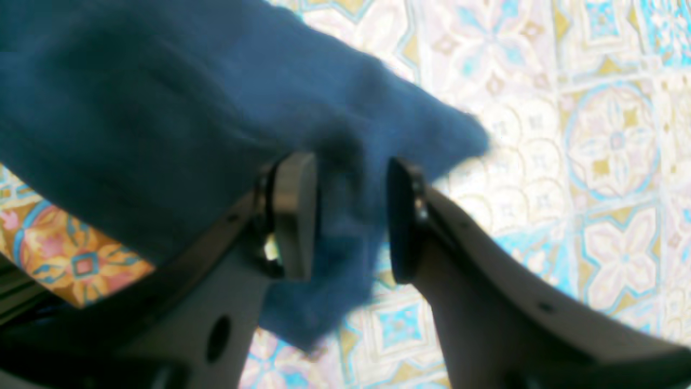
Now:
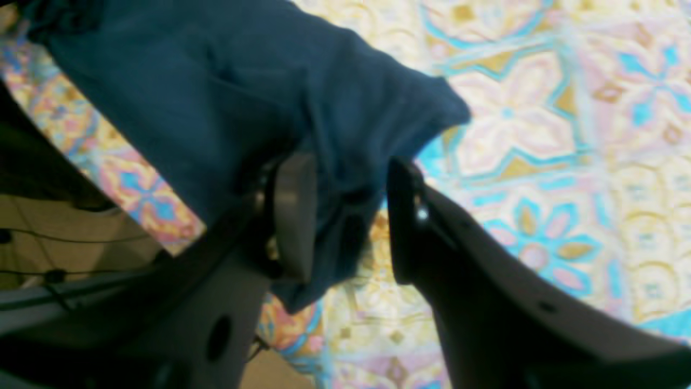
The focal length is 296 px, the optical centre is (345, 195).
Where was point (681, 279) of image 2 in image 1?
[488, 206]
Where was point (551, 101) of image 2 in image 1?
[398, 48]
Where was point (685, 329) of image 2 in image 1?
hidden
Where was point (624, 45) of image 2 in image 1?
out of view
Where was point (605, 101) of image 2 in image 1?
[441, 52]
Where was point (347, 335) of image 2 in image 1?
hidden
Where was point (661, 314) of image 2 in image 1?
hidden
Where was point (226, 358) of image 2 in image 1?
on the gripper
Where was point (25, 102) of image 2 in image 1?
out of view
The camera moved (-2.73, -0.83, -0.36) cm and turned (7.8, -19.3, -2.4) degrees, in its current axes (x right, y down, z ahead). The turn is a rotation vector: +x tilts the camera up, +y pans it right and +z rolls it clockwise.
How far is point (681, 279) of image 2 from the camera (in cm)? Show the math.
Same point in image 1: (488, 206)
Lens distortion: too large to triangulate
Estimated depth ≈ 16.1 cm
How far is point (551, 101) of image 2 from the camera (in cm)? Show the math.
Same point in image 1: (398, 48)
Lens distortion: small
With the camera's turn undone = (398, 48) rotated by (-7.8, 19.3, 2.4) degrees = (511, 85)
Shift in x = 511 - 551 = -40 px
Pixels from centre = 511 - 345 = 166 px
Depth = (focal length × move right - pixels from centre × move ahead) / shift = (296 × (-2.73) - 166 × (-0.36)) / (-40) = (-808.08 - (-59.76)) / (-40) = -748.32 / (-40) = 18.7 cm
